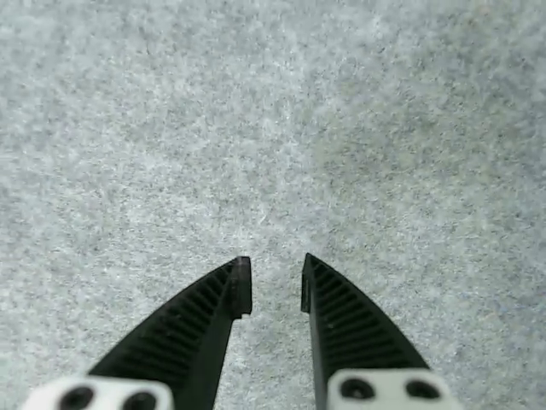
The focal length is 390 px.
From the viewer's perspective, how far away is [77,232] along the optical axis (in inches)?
6.87

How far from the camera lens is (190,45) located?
0.14m

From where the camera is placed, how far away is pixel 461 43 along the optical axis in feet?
0.46

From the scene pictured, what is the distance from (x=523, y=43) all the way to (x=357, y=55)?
0.198 feet

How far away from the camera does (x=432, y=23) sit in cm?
13.7

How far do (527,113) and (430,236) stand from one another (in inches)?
2.41

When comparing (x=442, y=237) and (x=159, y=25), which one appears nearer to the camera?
(x=159, y=25)

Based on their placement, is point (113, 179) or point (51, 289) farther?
point (51, 289)

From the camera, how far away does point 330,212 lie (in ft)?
0.55

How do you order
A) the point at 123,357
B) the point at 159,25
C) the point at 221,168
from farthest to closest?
the point at 221,168 → the point at 159,25 → the point at 123,357

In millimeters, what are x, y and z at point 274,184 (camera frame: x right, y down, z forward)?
(4, -7, 164)

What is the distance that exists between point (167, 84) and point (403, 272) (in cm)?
13.1

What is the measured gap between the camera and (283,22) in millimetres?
139

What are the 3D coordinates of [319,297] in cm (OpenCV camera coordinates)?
(1.5, 2.7, 10.7)

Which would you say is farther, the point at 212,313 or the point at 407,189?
the point at 407,189

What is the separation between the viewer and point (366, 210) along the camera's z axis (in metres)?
0.17

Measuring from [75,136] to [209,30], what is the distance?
0.07m

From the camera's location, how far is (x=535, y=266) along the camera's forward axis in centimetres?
17.7

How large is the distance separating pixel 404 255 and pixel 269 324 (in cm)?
7.3

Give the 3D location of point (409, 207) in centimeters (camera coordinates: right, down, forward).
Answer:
(6.3, 0.3, 16.7)

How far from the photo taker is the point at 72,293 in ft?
0.62

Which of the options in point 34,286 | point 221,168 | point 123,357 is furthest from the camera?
point 34,286

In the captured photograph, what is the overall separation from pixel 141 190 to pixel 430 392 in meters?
0.13
